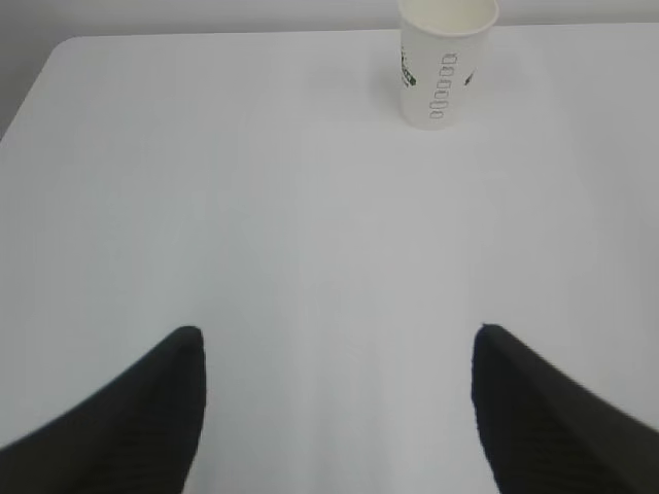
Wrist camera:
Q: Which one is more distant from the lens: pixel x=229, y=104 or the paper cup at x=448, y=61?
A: pixel x=229, y=104
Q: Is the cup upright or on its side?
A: Upright
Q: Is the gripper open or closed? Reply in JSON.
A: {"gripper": "open"}
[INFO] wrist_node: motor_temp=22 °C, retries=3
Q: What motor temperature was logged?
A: 22 °C
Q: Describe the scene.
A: A plain, pale surface fills most of the view, with a white cup with dark markings standing near its far edge. Two dark gripper fingers reach in from the bottom corners, with nothing between them.
